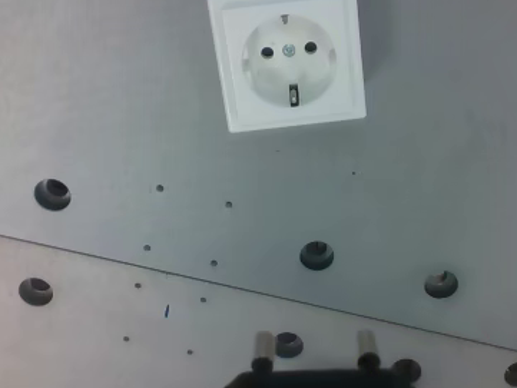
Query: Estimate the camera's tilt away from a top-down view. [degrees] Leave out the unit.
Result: 26
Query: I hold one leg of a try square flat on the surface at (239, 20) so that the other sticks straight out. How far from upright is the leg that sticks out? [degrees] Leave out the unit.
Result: 3
